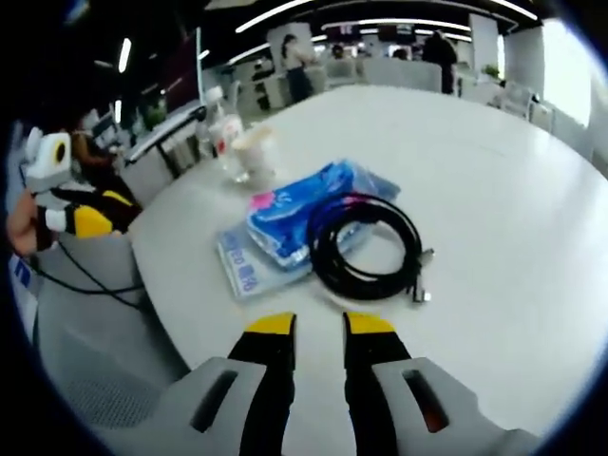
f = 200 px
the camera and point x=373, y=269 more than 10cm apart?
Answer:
Yes
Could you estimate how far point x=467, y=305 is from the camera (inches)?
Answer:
5.1in
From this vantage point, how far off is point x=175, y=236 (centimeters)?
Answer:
28.1cm
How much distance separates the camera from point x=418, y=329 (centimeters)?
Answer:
13.2cm
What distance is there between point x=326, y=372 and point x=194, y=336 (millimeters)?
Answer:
138mm
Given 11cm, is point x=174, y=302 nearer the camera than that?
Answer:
No
